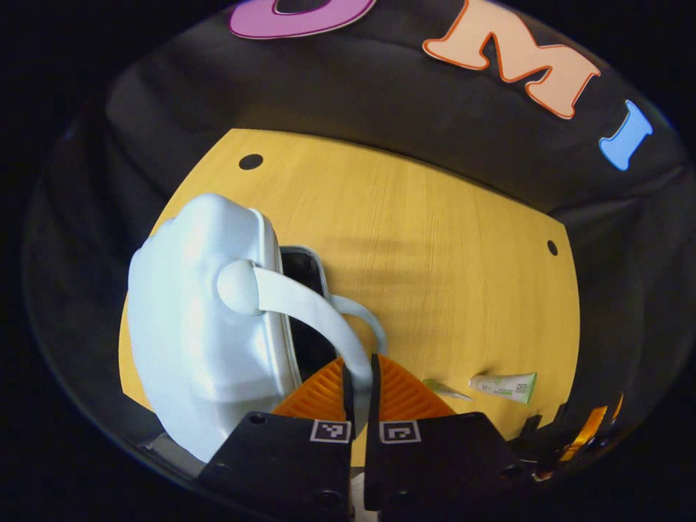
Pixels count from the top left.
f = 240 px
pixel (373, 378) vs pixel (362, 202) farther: pixel (362, 202)
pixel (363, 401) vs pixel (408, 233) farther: pixel (408, 233)
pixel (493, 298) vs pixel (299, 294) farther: pixel (493, 298)
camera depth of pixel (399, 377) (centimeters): 10.0
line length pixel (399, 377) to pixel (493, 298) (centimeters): 25.9
